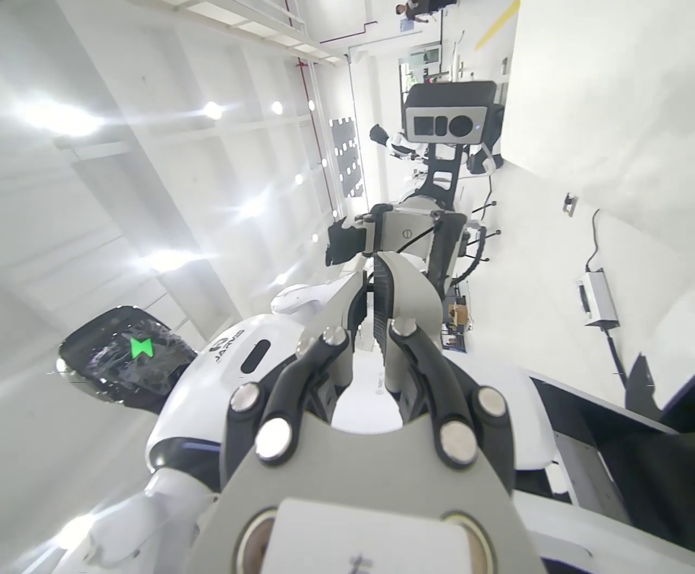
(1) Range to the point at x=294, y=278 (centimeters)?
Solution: ~595.7 centimeters
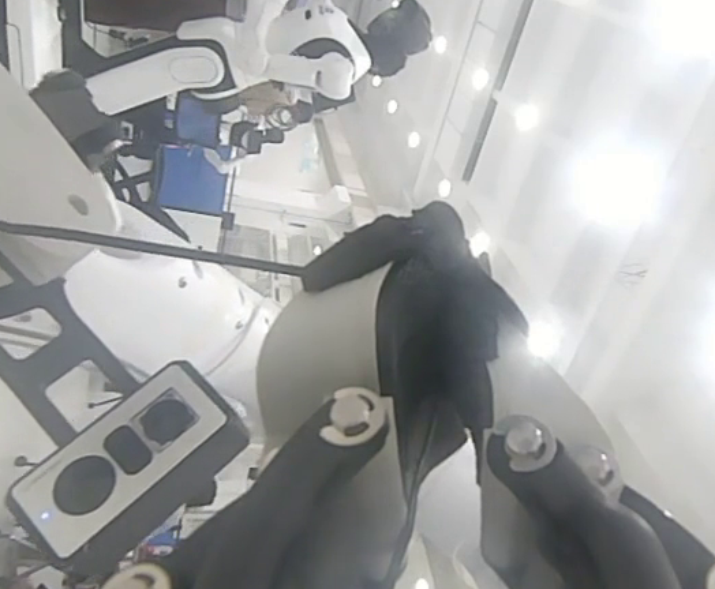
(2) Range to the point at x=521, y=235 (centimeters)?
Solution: ~591.4 centimeters
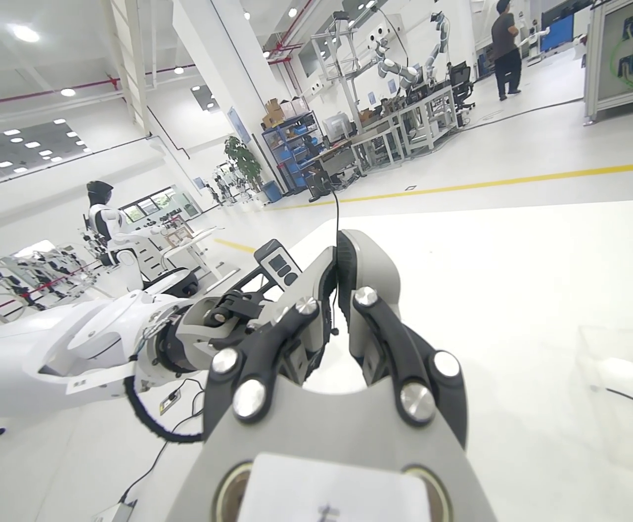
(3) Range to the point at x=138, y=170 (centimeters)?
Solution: ~568.1 centimeters
